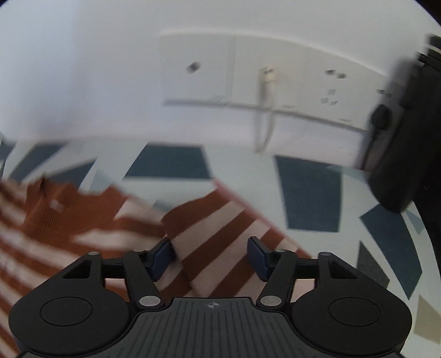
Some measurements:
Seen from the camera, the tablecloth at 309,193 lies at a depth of 224 millimetres.
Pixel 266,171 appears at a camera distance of 248 millimetres.
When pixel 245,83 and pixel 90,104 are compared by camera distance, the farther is pixel 90,104.
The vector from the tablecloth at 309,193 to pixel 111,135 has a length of 298 millimetres.
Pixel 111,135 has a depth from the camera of 294 millimetres.
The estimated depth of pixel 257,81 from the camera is 213 millimetres.
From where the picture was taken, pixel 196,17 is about 169 millimetres away.
